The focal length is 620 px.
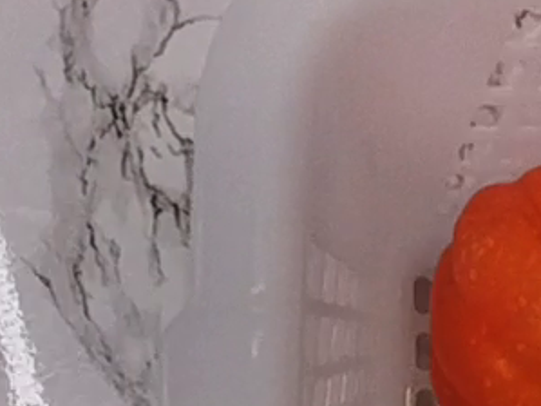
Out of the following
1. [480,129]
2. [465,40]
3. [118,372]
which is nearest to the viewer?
[465,40]

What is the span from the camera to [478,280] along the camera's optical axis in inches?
4.13

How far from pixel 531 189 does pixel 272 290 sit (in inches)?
2.61

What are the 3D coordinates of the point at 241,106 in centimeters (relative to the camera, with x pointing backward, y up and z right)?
(-7.5, 1.2, -0.3)

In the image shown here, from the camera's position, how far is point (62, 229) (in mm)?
189

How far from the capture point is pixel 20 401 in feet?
0.58

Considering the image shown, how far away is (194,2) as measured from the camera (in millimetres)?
205

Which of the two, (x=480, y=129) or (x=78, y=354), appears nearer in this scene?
(x=480, y=129)

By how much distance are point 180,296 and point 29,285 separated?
49 mm

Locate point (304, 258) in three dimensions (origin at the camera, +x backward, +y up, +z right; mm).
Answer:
(-75, -7, 4)

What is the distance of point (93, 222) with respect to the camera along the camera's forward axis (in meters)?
0.19

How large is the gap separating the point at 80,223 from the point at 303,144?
0.13 meters

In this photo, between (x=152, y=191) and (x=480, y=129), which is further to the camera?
(x=152, y=191)

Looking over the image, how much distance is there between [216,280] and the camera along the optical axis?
70mm

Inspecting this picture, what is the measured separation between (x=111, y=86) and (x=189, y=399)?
0.15 m

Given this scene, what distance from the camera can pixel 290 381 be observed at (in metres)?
0.07

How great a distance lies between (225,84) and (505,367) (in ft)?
0.23

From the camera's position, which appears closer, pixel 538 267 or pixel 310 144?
pixel 310 144

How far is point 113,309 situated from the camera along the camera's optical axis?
0.599 feet

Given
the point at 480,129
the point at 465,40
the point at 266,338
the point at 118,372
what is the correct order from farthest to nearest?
the point at 118,372, the point at 480,129, the point at 465,40, the point at 266,338

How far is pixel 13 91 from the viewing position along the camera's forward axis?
201mm

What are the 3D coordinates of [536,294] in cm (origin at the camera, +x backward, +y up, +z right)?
(-10.3, -1.5, 4.7)
